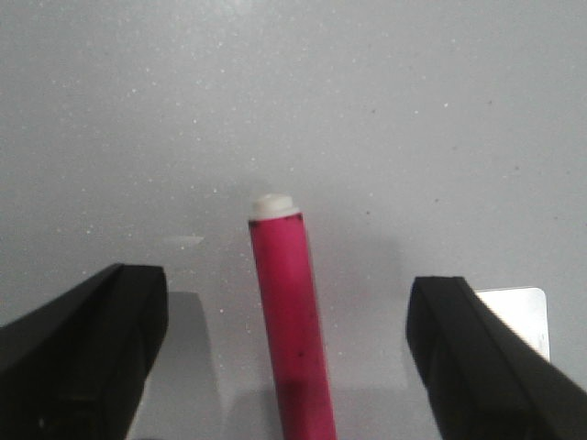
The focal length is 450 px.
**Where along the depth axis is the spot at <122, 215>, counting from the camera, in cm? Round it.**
The depth is 14 centimetres.

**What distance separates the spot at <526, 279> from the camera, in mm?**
The camera is 141 millimetres from the spot at <526, 279>.

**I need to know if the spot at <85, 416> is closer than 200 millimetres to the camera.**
Yes

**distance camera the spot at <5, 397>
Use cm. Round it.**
It's roughly 6 centimetres from the lens.

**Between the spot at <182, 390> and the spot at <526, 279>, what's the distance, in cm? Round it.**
Roughly 11 centimetres in a straight line.

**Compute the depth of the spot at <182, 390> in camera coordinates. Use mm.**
It's about 142 millimetres away.

